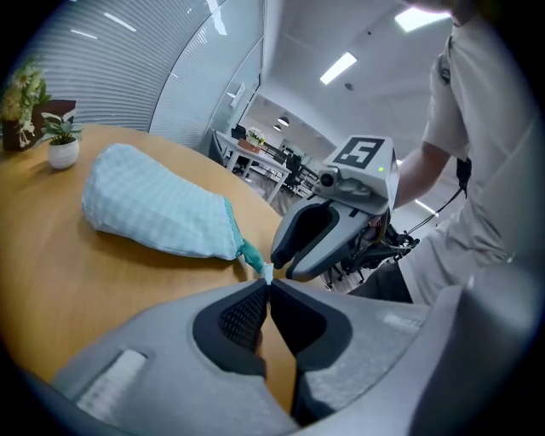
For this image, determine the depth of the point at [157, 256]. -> around 9.7 centimeters
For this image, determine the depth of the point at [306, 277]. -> around 11.0 centimeters
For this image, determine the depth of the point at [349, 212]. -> around 12.9 centimeters
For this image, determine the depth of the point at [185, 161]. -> around 31.1 centimeters
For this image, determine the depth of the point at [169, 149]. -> around 32.4 centimeters
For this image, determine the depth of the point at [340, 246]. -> around 11.0 centimeters
